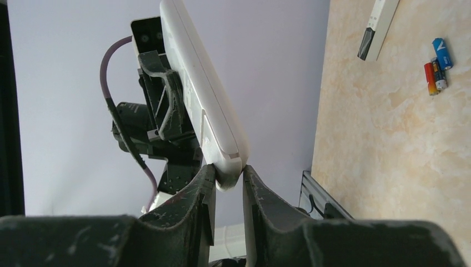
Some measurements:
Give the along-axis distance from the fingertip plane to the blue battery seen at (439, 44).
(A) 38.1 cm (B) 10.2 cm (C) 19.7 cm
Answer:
C
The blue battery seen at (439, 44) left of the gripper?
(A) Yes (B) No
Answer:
B
